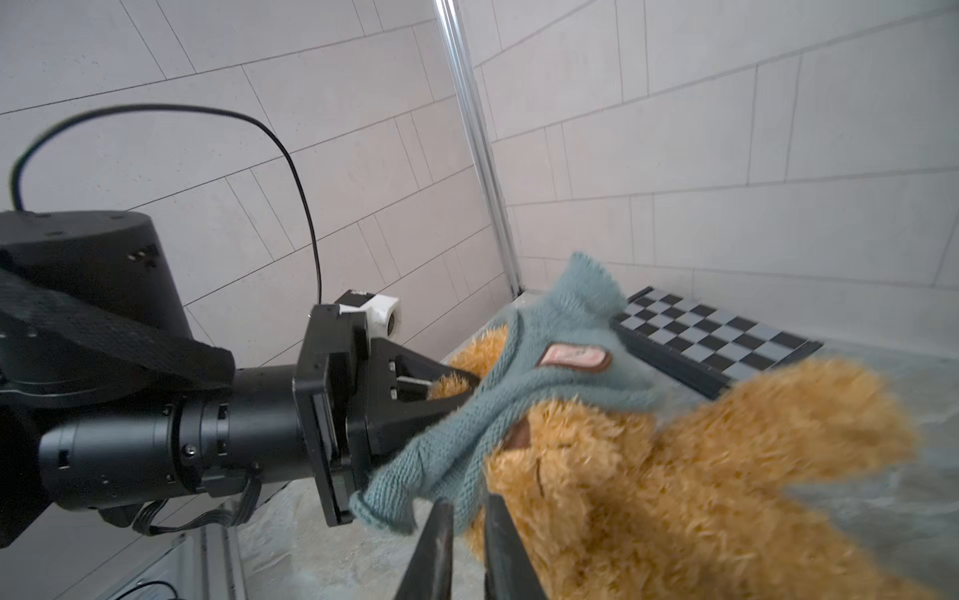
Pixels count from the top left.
Is the golden-brown teddy bear lost if only the left half of the frame is kept?
yes

Would moving the gripper left in the camera's view bring it closer to the golden-brown teddy bear?
no

